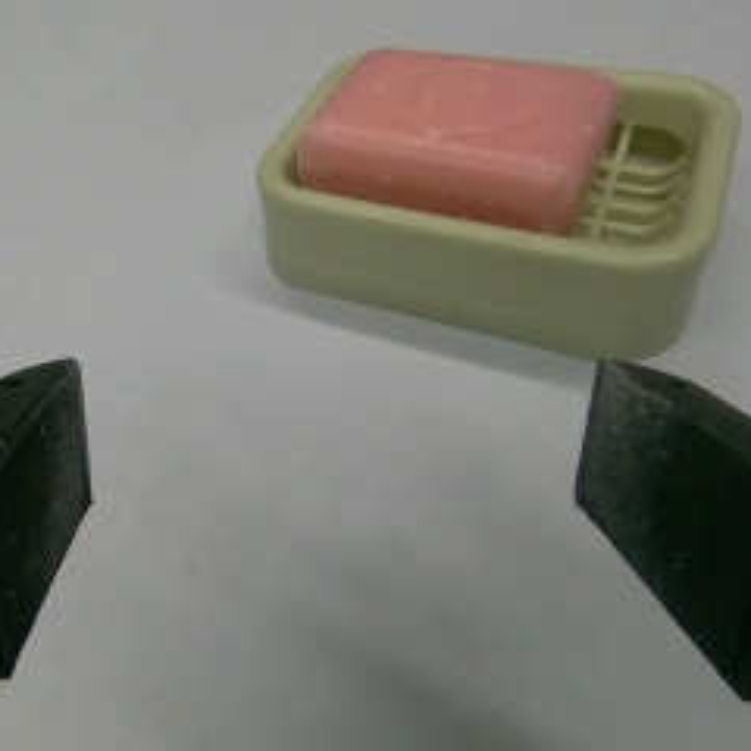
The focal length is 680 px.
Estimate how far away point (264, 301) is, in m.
0.212
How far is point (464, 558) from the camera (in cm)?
15.2
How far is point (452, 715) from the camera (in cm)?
13.4
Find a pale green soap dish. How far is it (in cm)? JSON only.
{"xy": [589, 292], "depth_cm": 16.5}
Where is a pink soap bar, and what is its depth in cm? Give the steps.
Location: (445, 132)
Edges: (325, 108), (596, 157)
Apparent span = sqrt((596 - 325)^2 + (157 - 108)^2) = 275 px
Real span ≈ 7.3 cm
Depth = focal length * real span / apparent span = 680 * 7.3 / 275 = 18.1 cm
